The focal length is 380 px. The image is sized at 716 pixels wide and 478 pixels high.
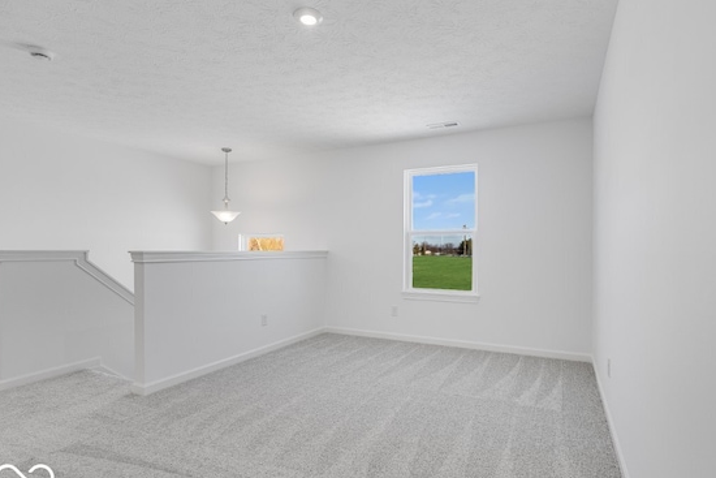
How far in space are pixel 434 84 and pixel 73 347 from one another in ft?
13.4

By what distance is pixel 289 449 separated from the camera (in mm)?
2243

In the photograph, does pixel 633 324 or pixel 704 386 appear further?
pixel 633 324

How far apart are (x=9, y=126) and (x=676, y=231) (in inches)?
234

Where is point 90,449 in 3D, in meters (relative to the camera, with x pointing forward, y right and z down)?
(2.28, -1.54, 1.22)

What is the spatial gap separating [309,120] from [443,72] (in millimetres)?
1708

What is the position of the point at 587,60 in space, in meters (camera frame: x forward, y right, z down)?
(2.80, 1.72, -1.33)

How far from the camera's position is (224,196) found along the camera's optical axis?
6.52 m

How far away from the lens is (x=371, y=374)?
358cm

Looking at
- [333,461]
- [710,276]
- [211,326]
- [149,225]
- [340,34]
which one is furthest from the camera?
[149,225]

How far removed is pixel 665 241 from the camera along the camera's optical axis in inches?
47.4

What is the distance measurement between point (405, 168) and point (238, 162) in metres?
2.91

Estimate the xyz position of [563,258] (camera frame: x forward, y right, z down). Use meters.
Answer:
(3.98, 2.19, 0.21)

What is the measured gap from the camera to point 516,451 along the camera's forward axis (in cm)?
217

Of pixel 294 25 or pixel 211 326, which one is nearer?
pixel 294 25

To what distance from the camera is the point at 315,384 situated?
10.9 ft

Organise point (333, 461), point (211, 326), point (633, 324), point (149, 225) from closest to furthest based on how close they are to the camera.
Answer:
point (633, 324) → point (333, 461) → point (211, 326) → point (149, 225)

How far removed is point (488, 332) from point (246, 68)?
362 centimetres

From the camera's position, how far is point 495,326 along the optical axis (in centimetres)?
430

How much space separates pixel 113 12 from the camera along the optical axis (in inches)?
94.4

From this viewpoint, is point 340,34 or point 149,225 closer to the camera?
point 340,34

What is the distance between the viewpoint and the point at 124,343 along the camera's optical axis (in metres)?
4.25

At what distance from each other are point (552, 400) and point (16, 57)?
15.7 ft
